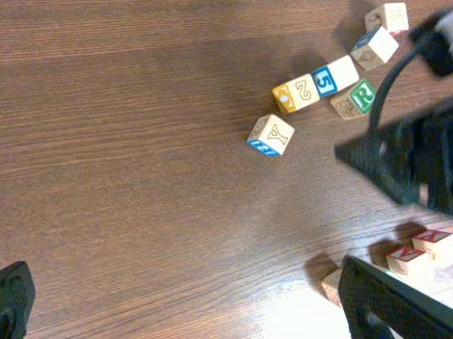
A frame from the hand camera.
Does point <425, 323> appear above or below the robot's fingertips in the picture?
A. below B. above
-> A
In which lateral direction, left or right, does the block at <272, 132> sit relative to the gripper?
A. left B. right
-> B
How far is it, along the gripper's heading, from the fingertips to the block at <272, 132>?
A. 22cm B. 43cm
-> A
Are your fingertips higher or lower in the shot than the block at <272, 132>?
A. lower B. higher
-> A
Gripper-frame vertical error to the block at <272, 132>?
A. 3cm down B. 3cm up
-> A
